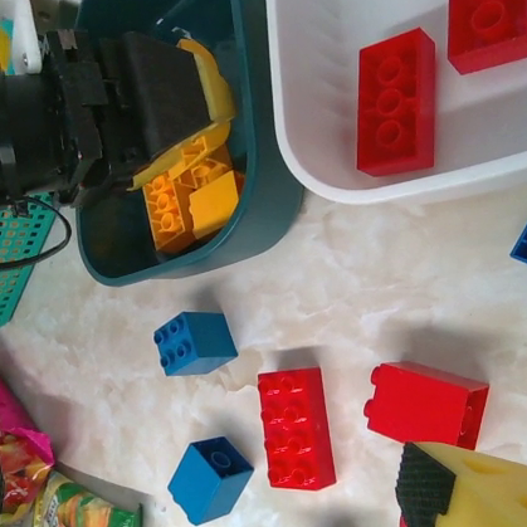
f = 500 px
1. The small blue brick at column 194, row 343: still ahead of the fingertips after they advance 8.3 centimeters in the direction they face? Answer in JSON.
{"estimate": true}
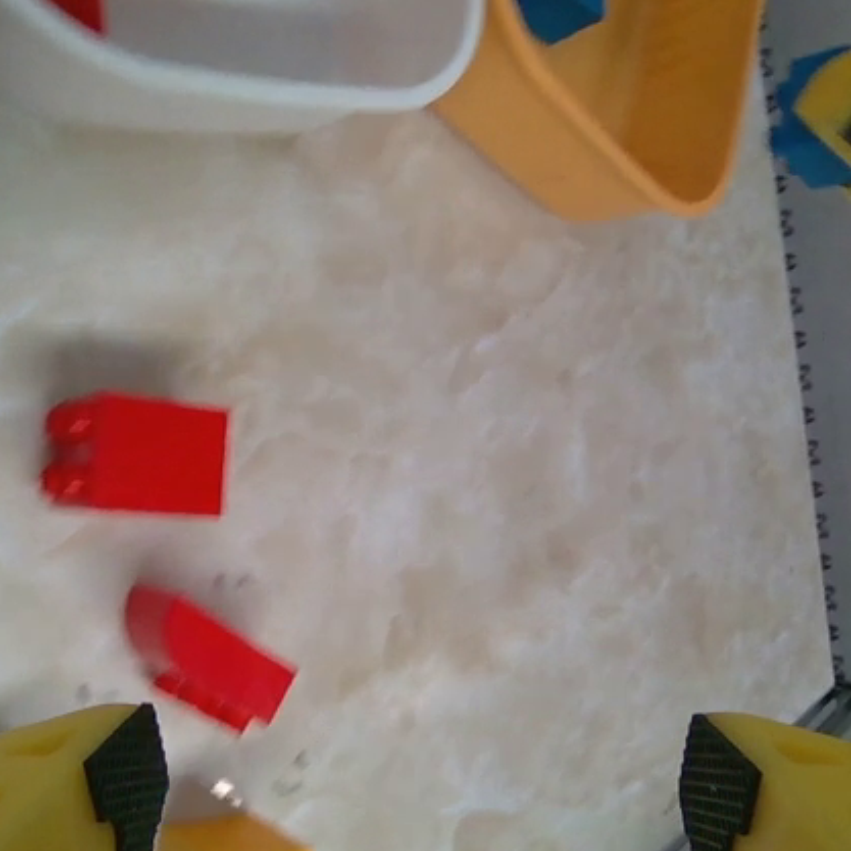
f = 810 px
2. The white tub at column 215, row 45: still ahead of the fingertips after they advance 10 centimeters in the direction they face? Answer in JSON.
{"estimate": true}
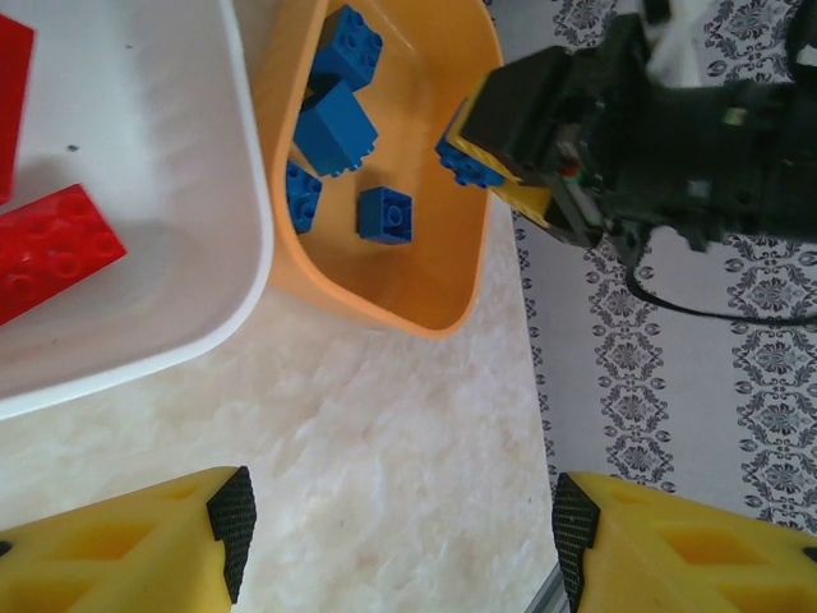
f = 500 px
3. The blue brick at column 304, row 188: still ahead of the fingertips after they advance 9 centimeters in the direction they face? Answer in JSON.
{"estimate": true}
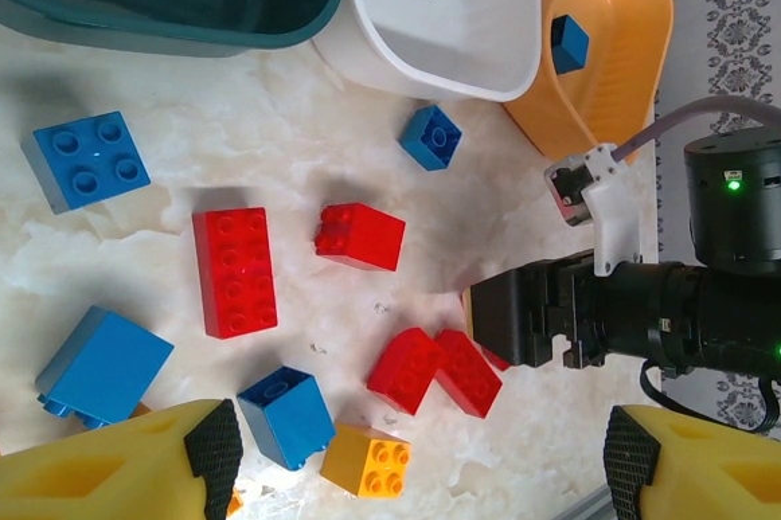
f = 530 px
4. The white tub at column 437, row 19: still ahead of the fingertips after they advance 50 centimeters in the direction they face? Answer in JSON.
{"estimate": false}
